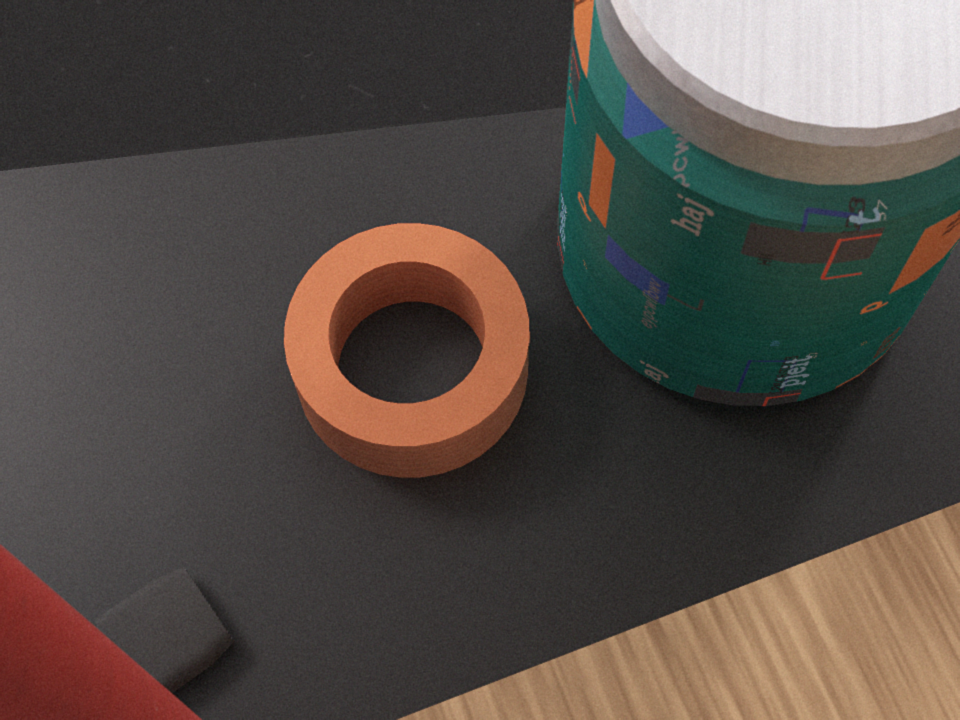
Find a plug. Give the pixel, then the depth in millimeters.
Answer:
(167, 629), 276 millimeters

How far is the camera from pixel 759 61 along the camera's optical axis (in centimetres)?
21.3

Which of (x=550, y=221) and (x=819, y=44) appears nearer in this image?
(x=819, y=44)

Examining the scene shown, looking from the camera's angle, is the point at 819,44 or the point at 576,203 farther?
the point at 576,203

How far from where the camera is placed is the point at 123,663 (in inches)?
6.75

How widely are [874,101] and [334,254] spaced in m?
0.12

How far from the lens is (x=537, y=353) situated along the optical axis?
30.7cm

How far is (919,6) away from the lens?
217 mm

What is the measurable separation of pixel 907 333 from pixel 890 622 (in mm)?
69

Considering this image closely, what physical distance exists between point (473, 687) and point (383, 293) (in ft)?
0.28

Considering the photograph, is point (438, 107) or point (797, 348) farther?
point (438, 107)

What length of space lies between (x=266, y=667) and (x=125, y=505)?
0.151 feet

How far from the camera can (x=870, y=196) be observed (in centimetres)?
22.3

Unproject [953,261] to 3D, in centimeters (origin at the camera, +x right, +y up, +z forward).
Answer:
(10.5, 2.2, 31.4)

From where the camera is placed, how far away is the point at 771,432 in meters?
0.30

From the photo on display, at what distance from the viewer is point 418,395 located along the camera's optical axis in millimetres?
303

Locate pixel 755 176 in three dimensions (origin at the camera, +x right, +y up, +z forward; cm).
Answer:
(4.3, 2.9, 22.3)

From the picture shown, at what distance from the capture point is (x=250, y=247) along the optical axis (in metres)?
0.32
